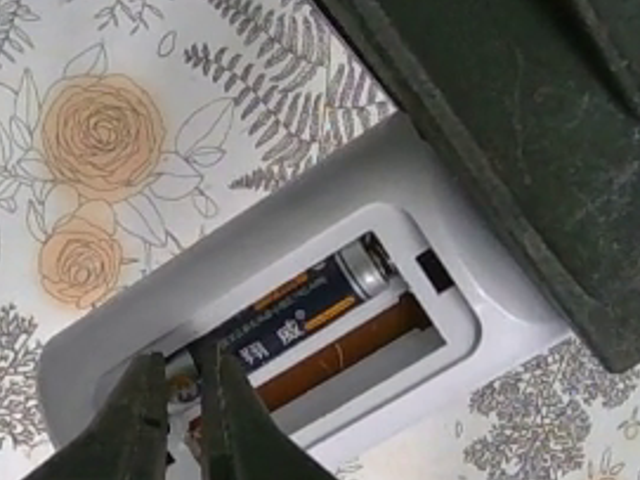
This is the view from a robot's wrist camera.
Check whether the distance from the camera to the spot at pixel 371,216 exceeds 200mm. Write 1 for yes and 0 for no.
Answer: 0
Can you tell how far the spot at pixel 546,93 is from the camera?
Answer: 126mm
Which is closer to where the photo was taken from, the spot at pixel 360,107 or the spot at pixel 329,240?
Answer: the spot at pixel 329,240
